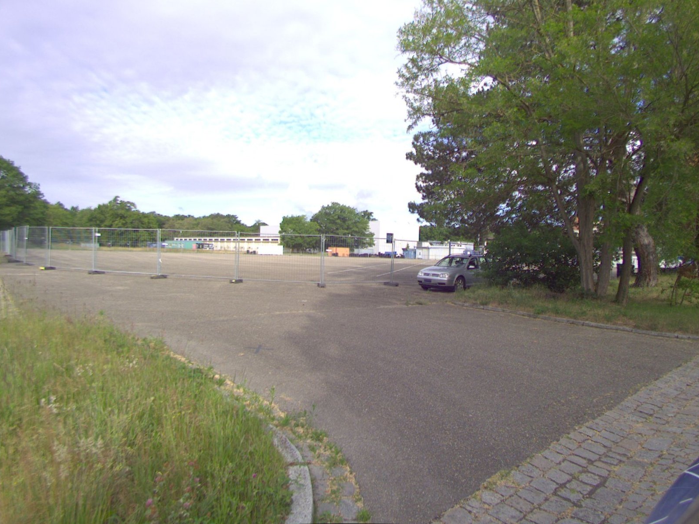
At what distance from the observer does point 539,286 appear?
45.0 ft

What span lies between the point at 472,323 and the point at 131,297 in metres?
8.84

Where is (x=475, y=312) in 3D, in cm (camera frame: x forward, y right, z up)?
(1113, 324, -125)

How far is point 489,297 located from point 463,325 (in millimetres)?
4321

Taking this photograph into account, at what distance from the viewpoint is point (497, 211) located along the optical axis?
72.4ft

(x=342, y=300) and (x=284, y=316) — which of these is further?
(x=342, y=300)

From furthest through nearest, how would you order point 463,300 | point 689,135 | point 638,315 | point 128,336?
point 463,300 → point 638,315 → point 689,135 → point 128,336

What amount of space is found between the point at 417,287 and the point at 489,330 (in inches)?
372

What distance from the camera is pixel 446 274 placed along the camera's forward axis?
16406 millimetres

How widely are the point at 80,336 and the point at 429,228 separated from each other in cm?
1708

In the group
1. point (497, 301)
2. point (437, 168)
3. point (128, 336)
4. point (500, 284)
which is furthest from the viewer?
point (437, 168)

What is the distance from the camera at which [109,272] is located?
20.1m

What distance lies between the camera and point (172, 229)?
17.8 meters

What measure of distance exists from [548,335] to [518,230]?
6.40 m

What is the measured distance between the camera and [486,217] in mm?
20780

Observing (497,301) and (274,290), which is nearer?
(497,301)

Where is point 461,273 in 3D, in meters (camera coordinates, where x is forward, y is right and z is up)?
(16.59, 4.31, -0.41)

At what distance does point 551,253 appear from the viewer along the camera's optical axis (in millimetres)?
13650

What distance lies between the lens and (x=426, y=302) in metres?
13.2

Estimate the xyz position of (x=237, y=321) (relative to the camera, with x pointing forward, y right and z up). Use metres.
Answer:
(8.58, -2.20, -1.13)

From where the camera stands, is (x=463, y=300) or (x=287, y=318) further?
(x=463, y=300)

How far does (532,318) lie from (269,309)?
645 centimetres

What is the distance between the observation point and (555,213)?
1582cm
